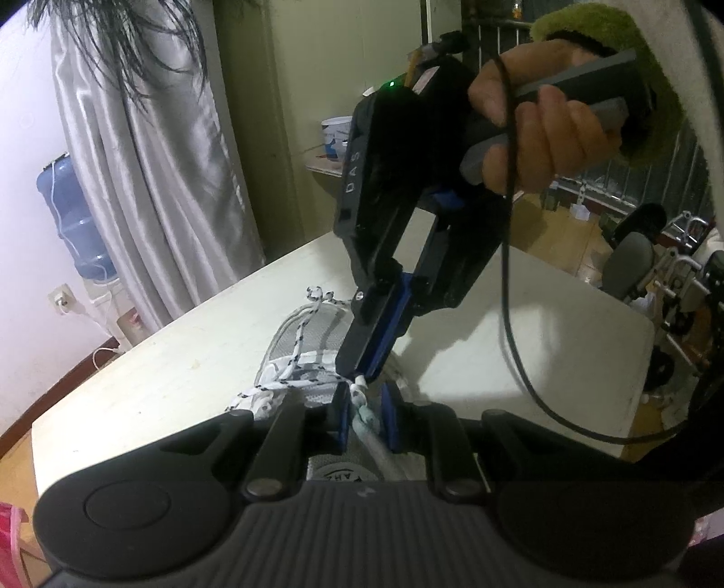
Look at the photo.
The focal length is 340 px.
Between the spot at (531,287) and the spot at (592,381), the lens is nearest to the spot at (592,381).
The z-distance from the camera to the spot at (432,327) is 28 centimetres.
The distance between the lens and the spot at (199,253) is 74 centimetres.
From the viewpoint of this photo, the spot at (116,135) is 50 centimetres away.
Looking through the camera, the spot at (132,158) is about 56 centimetres away.
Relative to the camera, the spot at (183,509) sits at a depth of 5 centimetres.
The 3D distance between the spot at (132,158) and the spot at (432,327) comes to 73 centimetres.
